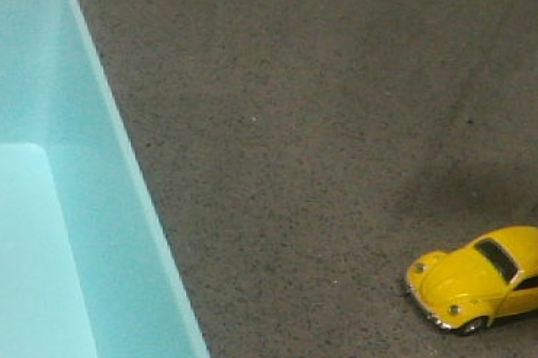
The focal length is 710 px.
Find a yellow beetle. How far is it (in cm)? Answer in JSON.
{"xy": [514, 271], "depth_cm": 38.8}
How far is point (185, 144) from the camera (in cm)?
47.1
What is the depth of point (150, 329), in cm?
26.0
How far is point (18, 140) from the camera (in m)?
0.43
